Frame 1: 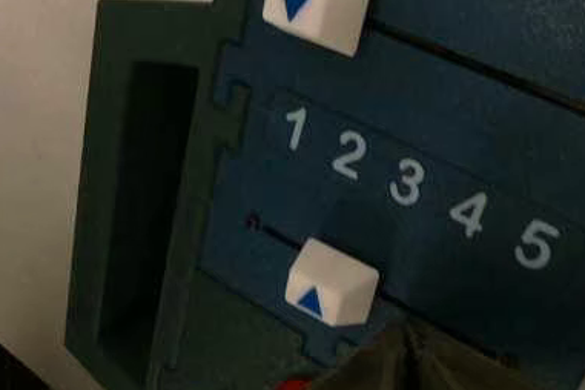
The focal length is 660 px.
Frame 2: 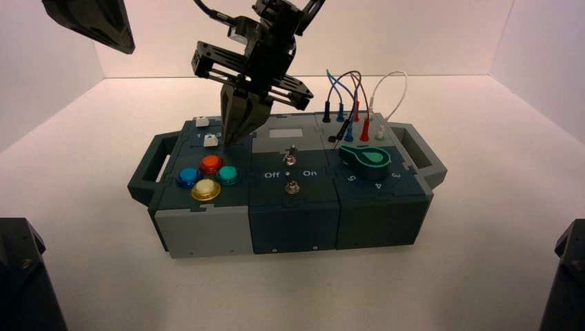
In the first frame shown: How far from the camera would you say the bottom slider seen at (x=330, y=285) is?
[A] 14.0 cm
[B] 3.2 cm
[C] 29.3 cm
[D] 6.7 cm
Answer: [A]
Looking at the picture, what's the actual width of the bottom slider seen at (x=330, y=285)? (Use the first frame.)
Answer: 2.0 cm
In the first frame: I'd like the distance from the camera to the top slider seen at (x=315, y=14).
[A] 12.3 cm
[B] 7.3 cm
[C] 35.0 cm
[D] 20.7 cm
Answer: [A]
